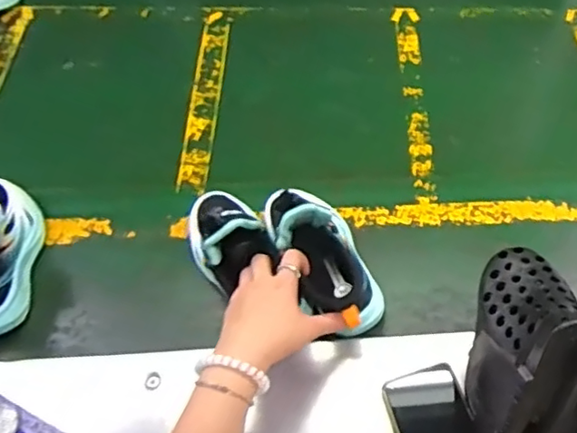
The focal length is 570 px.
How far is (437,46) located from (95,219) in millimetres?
560

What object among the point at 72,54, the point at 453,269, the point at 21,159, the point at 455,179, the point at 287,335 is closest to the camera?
the point at 287,335

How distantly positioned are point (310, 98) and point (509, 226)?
0.341 metres

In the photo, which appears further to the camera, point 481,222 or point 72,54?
point 72,54

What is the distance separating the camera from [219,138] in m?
0.839

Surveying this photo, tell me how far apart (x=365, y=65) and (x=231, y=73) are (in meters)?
0.195

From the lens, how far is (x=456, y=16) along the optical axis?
0.946 metres

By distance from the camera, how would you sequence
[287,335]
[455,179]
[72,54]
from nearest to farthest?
[287,335] → [455,179] → [72,54]

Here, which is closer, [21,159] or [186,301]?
[186,301]

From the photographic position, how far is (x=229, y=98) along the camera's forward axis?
0.881 metres

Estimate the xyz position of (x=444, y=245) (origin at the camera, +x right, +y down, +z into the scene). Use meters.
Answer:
(0.194, 0.035, 0.688)

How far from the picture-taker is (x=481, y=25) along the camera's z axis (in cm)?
94.1

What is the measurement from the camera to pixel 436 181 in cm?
74.7

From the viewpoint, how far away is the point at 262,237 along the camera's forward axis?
619 millimetres

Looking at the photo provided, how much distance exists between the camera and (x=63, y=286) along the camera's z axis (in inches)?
28.96

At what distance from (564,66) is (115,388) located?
77.8 cm

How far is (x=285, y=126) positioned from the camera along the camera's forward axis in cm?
82.4

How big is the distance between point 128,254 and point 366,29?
0.510 meters

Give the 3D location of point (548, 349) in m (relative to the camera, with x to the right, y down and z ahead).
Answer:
(0.186, 0.096, 0.378)

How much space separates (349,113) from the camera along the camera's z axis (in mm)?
831

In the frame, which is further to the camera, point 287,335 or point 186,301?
point 186,301

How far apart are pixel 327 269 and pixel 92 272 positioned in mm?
280

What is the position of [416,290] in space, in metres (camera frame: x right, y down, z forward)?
(0.151, 0.087, 0.657)
